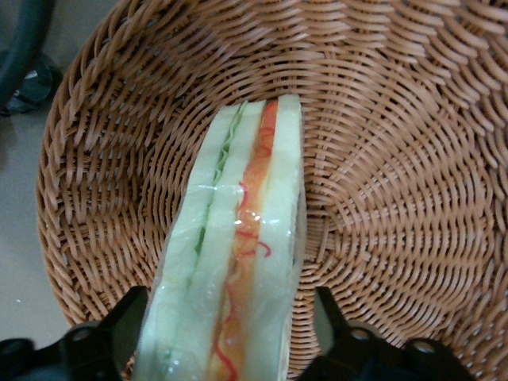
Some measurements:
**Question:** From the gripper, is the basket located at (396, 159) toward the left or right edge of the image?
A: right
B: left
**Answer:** A

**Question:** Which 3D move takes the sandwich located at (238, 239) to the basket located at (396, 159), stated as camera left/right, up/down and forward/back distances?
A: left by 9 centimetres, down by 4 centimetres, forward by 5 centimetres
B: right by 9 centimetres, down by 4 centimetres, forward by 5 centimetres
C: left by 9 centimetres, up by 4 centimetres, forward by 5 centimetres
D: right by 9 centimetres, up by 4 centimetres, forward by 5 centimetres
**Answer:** D

